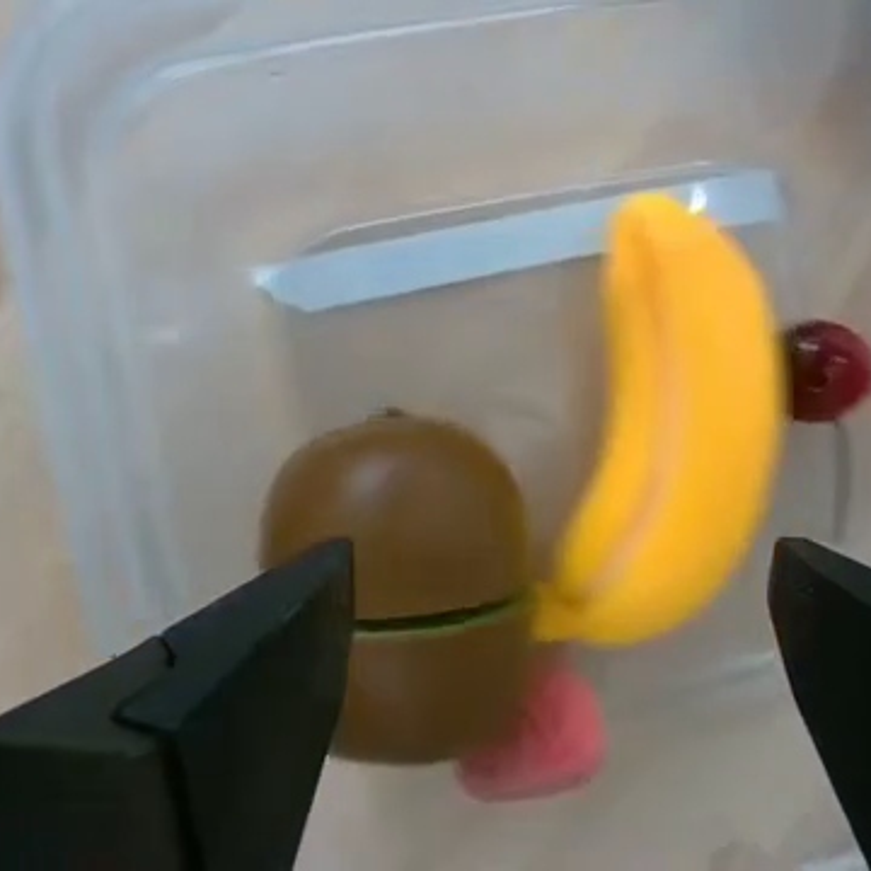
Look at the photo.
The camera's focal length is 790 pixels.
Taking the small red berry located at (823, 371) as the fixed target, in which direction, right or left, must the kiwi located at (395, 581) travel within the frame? Right
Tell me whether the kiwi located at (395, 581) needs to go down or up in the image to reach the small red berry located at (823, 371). Up
